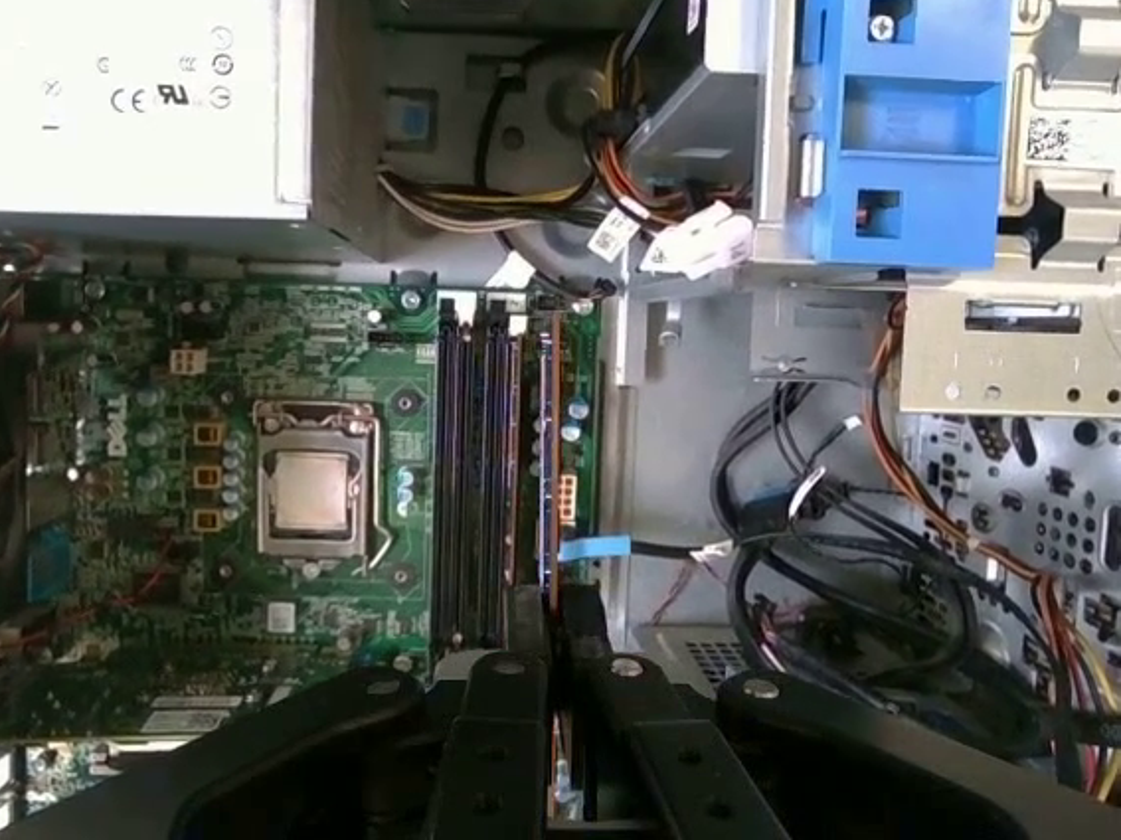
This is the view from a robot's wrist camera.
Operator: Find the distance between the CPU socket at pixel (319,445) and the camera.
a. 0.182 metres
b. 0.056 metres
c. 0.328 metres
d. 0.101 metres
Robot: c.
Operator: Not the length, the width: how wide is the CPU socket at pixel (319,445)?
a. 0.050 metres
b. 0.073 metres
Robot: a.
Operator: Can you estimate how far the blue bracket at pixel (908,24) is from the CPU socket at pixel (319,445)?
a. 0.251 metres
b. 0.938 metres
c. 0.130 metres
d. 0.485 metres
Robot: a.
